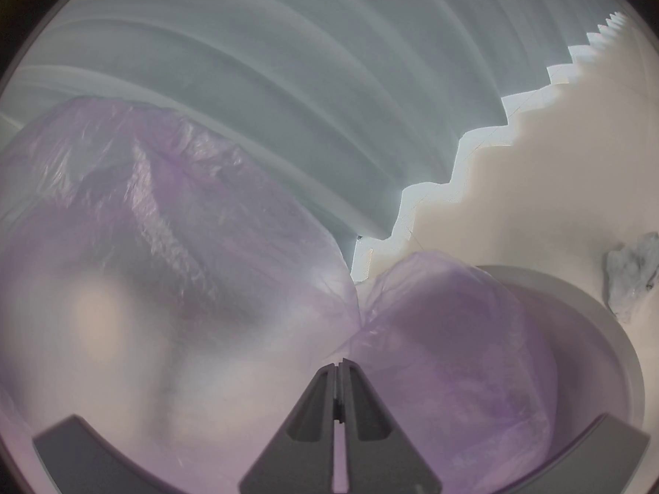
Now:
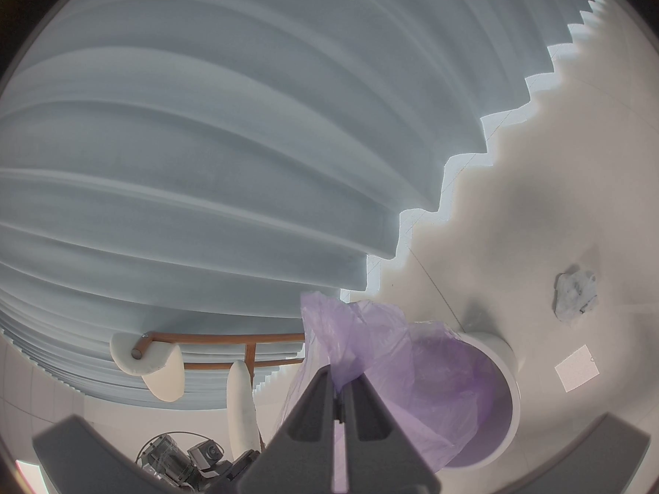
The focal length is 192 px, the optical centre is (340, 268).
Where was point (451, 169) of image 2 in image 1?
[467, 145]
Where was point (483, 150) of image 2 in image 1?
[505, 123]
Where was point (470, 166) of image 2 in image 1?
[488, 144]
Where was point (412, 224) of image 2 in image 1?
[416, 203]
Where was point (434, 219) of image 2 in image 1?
[443, 196]
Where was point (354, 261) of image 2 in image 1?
[340, 239]
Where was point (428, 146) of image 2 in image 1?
[442, 110]
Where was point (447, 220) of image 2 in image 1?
[460, 198]
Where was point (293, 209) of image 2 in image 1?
[268, 130]
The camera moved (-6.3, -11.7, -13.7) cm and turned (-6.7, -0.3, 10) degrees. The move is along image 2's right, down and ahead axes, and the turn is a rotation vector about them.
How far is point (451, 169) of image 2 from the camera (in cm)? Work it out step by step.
In image 1: (467, 145)
Lens distortion: too large to triangulate
Estimated depth ~ 49.2 cm
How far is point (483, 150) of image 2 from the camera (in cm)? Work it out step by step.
In image 1: (505, 123)
Lens distortion: too large to triangulate
Estimated depth ~ 37.7 cm
